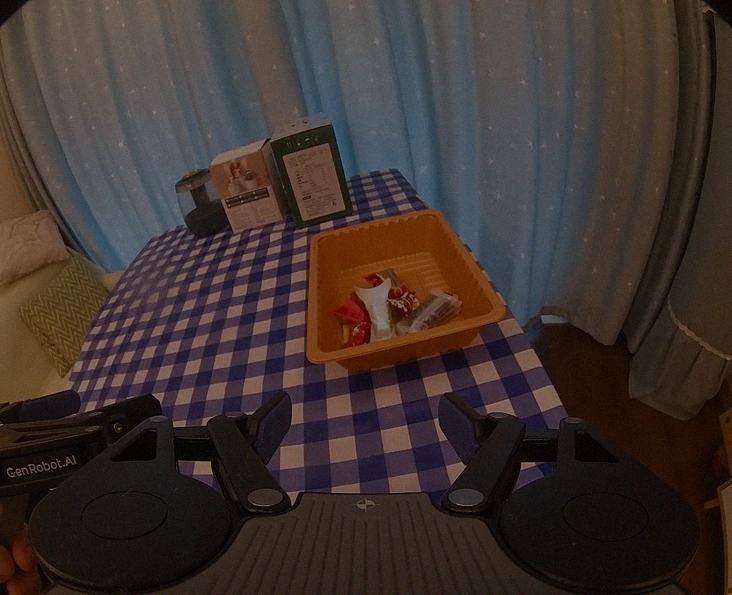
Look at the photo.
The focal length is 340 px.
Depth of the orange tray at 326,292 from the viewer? 46.3 cm.
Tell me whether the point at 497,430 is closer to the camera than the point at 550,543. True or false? False.
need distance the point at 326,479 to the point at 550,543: 30.8 cm.
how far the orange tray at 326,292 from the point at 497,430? 39.5 cm.
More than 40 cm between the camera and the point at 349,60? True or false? True.
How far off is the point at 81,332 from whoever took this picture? 106.1 cm.
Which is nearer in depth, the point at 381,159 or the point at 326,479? The point at 326,479.
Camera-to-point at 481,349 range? 39.3 cm.
